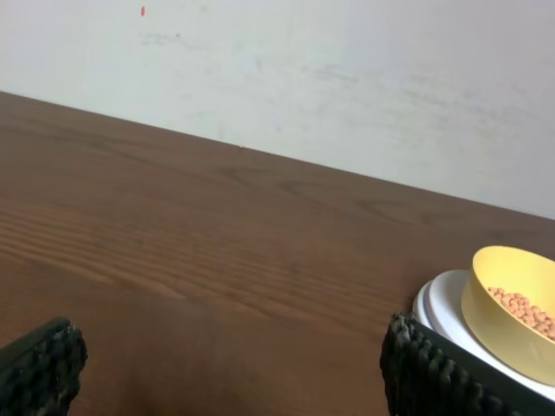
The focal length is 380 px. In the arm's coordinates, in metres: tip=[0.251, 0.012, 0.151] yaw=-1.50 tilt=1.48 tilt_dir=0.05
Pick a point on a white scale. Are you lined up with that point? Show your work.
White scale: at (437, 307)
Going straight down, the gripper lands: below the picture
Gap right in the picture ≈ 0.204 m
Gap up in the picture ≈ 0.166 m
Picture right, in the arm's axes = (cos(yaw), sin(yaw)) = (cos(-1.50), sin(-1.50)) = (0.071, -0.997)
Picture up, in the arm's axes = (-sin(yaw), cos(yaw)) = (0.997, 0.071)
Move = gap right × picture right + gap up × picture up = 0.204 × (0.071, -0.997) + 0.166 × (0.997, 0.071) = (0.180, -0.192) m
Goal = tip + move = (0.251, 0.012) + (0.180, -0.192) = (0.431, -0.180) m
Length of the move = √(0.180² + (-0.192)²) = 0.263 m
Lined up (within 0.02 m)? 0.263 ≥ 0.02, so no
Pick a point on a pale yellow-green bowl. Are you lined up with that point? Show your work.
Pale yellow-green bowl: at (509, 267)
Going straight down, the gripper lands: below the picture
Gap right in the picture ≈ 0.274 m
Gap up in the picture ≈ 0.197 m
Picture right, in the arm's axes = (cos(yaw), sin(yaw)) = (cos(-1.50), sin(-1.50)) = (0.071, -0.997)
Picture up, in the arm's axes = (-sin(yaw), cos(yaw)) = (0.997, 0.071)
Move = gap right × picture right + gap up × picture up = 0.274 × (0.071, -0.997) + 0.197 × (0.997, 0.071) = (0.216, -0.259) m
Goal = tip + move = (0.251, 0.012) + (0.216, -0.259) = (0.467, -0.247) m
Length of the move = √(0.216² + (-0.259)²) = 0.337 m
Lined up (within 0.02 m)? 0.337 ≥ 0.02, so no
